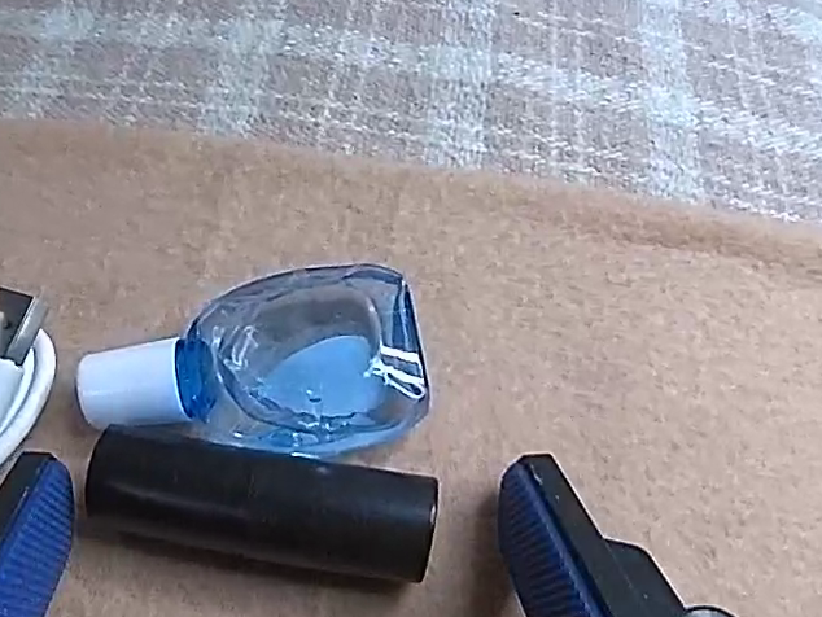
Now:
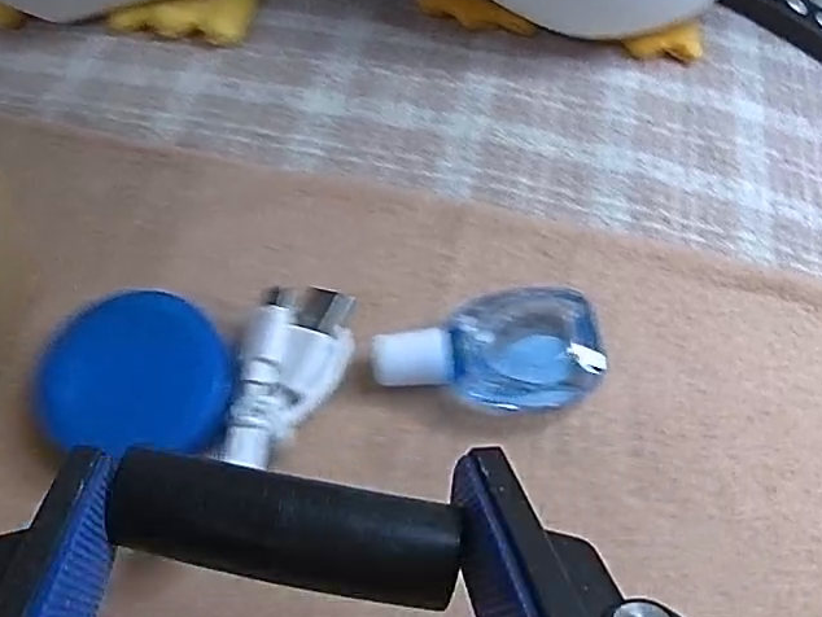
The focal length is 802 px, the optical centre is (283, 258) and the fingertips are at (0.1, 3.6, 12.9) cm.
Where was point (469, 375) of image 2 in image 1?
[221, 407]
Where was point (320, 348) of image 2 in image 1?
[1, 380]
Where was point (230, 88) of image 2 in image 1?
out of view
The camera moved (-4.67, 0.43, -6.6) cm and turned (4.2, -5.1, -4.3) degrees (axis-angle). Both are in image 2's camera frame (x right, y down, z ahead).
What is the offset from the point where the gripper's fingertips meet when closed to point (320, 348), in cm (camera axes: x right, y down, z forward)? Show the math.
Match in image 1: (1, 380)
Lens distortion: small
With the camera's turn undone = (1, 380) rotated by (-4.2, 5.1, 4.3) degrees = (66, 418)
Parallax in x = 66 - 320 = -254 px
Pixels from centre = 66 - 283 = -217 px
Depth = (focal length × move right - pixels from centre × move ahead) / parallax = (802 × (-4.67) - (-217) × (-6.6)) / (-254) = (-3745.34 - 1432.2) / (-254) = -5177.54 / (-254) = 20.4 cm
Right of the camera = (x - centre x) × depth / focal length = (320 - 283) × 20.4 / 802 = 0.9 cm
Down from the camera = (y - centre y) × depth / focal length = (348 - 258) × 20.4 / 802 = 2.3 cm
From the fingertips = (right, down, depth) - fingertips = (0.9, 2.3, 20.4) - (0.1, 3.6, 12.9) = (0.8, -1.3, 7.5) cm
If I closed now, would that point be between the fingertips? no
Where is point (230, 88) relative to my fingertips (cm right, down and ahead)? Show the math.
Match in image 1: out of view, so can't triangulate
Depth ≈ 27.2 cm
Right of the camera = (x - centre x) × depth / focal length = (230 - 283) × 27.2 / 802 = -1.8 cm
Down from the camera = (y - centre y) × depth / focal length = (88 - 258) × 27.2 / 802 = -5.8 cm
From the fingertips = (right, down, depth) - fingertips = (-1.8, -5.8, 27.2) - (0.1, 3.6, 12.9) = (-1.9, -9.4, 14.3) cm
If I closed now, would that point be between the fingertips? no
